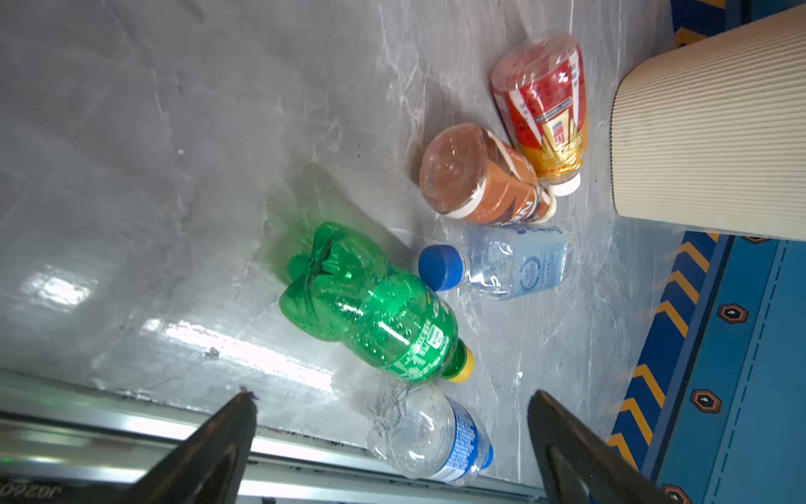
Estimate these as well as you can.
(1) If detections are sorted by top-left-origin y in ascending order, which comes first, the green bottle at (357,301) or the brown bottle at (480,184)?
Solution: The brown bottle.
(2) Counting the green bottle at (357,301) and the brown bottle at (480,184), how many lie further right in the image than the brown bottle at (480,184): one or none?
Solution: None.
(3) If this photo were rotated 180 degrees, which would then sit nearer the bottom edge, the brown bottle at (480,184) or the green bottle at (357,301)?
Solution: The brown bottle.
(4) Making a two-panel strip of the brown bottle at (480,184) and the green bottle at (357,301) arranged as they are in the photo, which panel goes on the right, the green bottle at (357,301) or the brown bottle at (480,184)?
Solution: The brown bottle.
